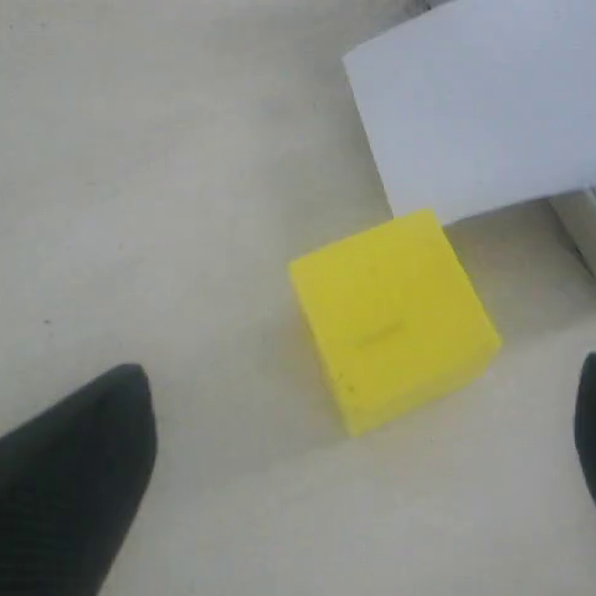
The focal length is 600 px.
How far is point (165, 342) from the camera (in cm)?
27.4
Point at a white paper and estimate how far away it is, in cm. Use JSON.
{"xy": [523, 112], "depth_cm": 28.1}
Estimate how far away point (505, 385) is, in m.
0.27
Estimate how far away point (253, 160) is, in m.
0.31
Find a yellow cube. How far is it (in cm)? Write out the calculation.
Position in the image: (389, 320)
Edges: (316, 353), (469, 281)
Span in the image = sqrt((469 - 316)^2 + (353 - 281)^2) = 169 px
Real span ≈ 6.3 cm
Distance = focal length * real span / span in the image = 600 * 6.3 / 169 = 22.4 cm
